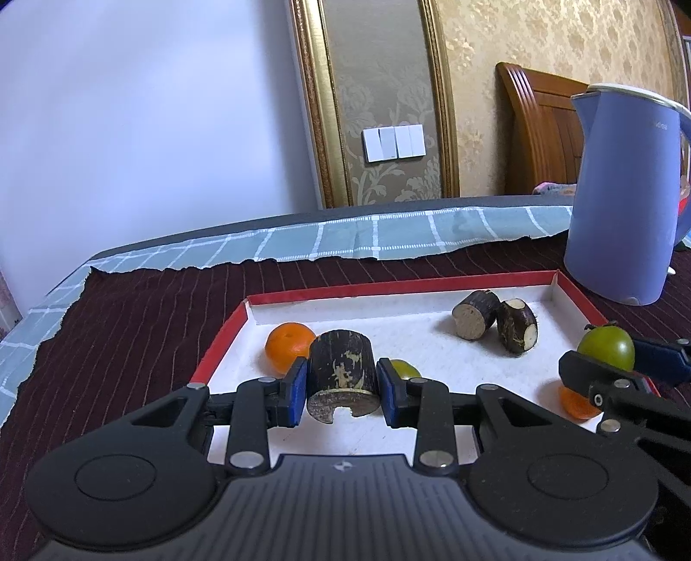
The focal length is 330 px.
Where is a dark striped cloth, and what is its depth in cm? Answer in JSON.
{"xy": [137, 332], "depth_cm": 33.7}
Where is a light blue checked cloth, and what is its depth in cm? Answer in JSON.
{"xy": [426, 232], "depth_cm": 47.0}
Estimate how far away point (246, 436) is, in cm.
7.0
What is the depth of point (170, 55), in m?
0.63
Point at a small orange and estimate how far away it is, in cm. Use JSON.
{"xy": [289, 341], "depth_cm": 24.1}
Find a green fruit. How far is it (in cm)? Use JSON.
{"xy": [608, 343], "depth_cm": 10.8}
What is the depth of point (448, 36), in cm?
71.6
